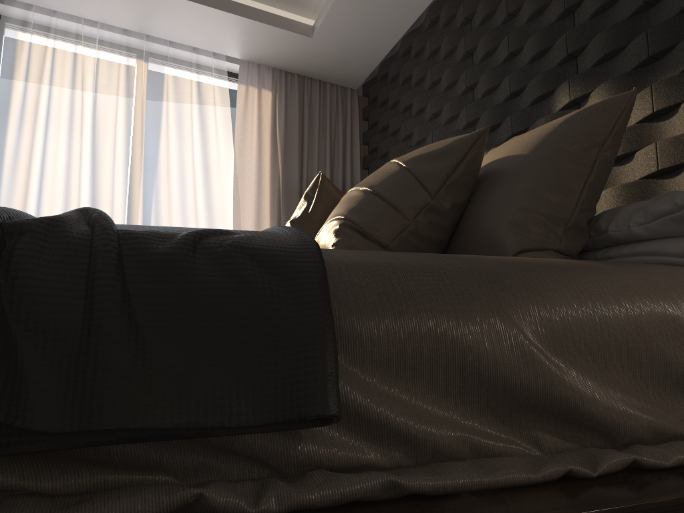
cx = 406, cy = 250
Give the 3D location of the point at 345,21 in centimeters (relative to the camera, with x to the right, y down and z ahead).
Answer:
(-39, -147, 377)

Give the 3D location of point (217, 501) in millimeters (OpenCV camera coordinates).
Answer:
(-192, 255, 597)

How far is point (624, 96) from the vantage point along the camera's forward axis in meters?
1.51

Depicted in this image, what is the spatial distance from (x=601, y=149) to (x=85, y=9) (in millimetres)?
3460

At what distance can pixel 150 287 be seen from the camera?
2.13 feet

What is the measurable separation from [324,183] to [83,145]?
256 cm

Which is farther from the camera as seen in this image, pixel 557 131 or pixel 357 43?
pixel 357 43

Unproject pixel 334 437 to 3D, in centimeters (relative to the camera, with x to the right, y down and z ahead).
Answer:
(-9, 22, 69)

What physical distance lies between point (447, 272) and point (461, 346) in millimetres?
120

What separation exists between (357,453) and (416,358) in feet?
0.48

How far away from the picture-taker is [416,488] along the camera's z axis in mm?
671

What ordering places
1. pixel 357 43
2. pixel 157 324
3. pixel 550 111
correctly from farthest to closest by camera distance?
pixel 357 43
pixel 550 111
pixel 157 324

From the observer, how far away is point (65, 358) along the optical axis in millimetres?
579

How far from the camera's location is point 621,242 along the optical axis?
147 cm

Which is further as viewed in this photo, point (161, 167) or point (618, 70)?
point (161, 167)

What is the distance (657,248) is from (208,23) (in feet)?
11.1

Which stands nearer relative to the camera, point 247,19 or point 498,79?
point 498,79

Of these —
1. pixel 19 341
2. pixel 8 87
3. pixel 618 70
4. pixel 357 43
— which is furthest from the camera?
pixel 357 43

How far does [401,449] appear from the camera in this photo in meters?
0.73

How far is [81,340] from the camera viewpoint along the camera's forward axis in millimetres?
588

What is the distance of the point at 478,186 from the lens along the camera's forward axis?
1617 mm

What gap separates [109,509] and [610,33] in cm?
216

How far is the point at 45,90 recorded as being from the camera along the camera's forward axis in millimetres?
3588
